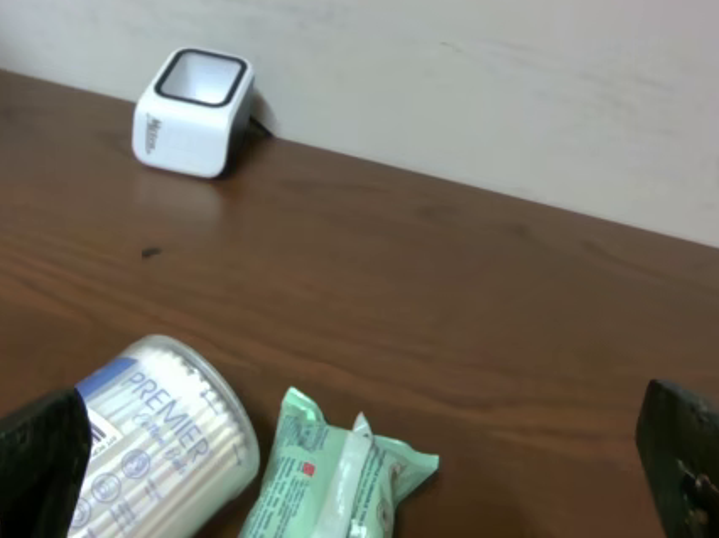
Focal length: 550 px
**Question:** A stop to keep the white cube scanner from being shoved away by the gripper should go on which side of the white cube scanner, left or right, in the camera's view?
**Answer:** Left

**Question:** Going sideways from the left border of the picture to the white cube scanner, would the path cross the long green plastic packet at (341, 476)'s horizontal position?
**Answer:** No

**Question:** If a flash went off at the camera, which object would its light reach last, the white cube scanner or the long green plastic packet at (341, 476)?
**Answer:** The white cube scanner

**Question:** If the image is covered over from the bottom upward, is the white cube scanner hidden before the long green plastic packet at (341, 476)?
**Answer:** No

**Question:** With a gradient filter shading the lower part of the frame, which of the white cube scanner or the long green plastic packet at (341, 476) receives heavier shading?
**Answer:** The long green plastic packet

